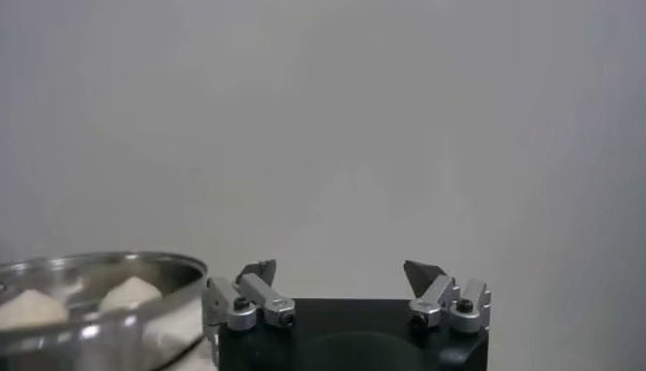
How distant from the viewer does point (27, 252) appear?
0.790 m

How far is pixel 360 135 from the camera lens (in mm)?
596

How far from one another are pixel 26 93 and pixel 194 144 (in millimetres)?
485

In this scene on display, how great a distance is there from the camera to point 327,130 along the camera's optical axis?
61.2 centimetres

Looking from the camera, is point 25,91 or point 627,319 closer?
point 627,319

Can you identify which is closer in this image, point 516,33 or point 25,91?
point 516,33

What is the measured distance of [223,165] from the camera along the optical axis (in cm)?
67.0

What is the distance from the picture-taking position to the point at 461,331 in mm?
149

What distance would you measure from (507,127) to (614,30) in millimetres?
199

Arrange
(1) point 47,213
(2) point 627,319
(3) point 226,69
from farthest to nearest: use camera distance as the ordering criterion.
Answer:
(1) point 47,213, (3) point 226,69, (2) point 627,319

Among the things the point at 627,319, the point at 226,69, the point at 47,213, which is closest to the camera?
the point at 627,319

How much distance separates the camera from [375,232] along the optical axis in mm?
580

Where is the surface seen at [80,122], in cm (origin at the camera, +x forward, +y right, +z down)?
(77.7, -55.7, -14.4)

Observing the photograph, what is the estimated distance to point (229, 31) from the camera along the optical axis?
2.153ft

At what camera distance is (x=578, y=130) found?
0.508 m

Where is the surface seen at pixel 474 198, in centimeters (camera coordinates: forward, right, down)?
(54.2, 24.4, 2.2)

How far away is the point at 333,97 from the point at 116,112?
496 millimetres

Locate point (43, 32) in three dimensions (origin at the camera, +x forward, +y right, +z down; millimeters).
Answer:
(740, -607, -333)

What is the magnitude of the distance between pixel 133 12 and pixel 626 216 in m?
0.958

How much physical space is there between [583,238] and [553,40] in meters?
0.306

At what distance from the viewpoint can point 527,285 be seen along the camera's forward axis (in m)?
0.517

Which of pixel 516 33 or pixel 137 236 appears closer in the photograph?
pixel 516 33

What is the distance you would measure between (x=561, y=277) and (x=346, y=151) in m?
0.391
